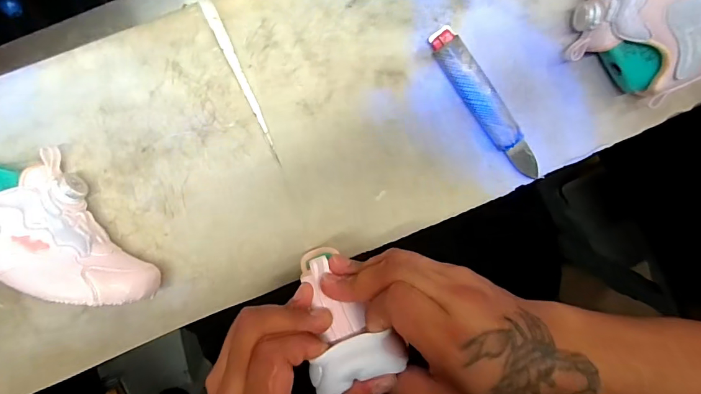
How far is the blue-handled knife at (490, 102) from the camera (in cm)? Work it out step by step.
Edge pixels: (434, 32), (536, 179)
Real size across the view ~ 16.6 cm
Size in pixels = sqrt((536 - 434)**2 + (179 - 32)**2) = 179 px
Focal length ~ 420 px
Distance = focal length * real size / size in pixels = 420 * 16.6 / 179 = 38.9 cm
